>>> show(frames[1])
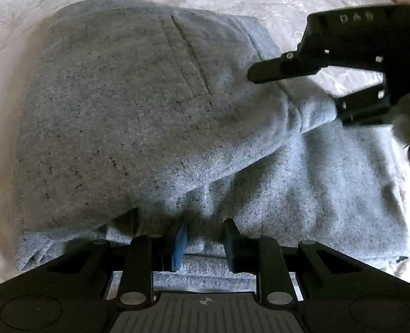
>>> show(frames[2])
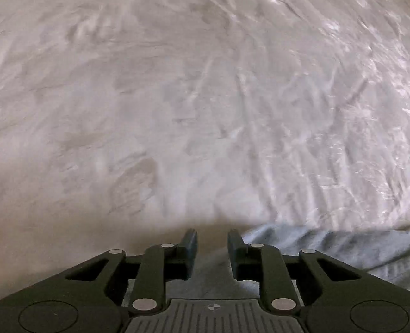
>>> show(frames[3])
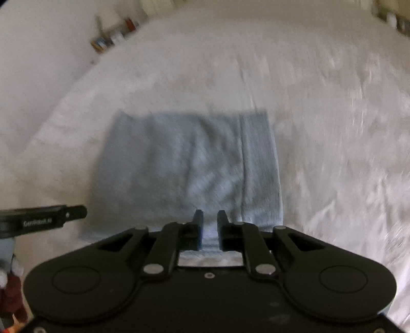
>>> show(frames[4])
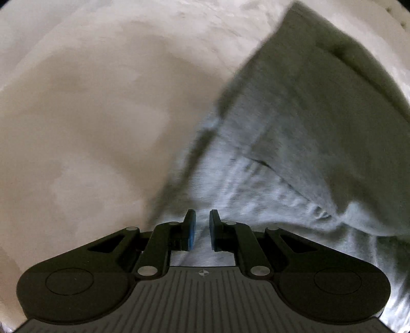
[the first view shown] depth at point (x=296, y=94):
175 mm
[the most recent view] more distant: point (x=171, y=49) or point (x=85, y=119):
point (x=171, y=49)
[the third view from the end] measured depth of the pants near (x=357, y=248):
195 mm
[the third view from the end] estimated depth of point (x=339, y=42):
282 mm
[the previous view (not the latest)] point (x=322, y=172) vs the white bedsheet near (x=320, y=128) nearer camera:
point (x=322, y=172)
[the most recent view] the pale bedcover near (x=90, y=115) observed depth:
206 mm
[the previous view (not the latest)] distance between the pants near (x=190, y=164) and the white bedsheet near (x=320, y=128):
227 mm
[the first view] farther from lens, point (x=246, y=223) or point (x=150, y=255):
point (x=246, y=223)
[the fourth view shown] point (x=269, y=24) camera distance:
279 mm
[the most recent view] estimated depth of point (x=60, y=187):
180 mm
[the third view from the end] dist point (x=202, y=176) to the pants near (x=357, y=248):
181 mm
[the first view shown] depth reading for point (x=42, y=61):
149 mm
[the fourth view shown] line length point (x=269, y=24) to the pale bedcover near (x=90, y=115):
369 mm
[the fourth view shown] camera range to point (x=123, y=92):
215 mm
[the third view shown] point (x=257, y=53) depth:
475 mm
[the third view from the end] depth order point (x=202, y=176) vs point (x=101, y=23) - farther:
point (x=101, y=23)
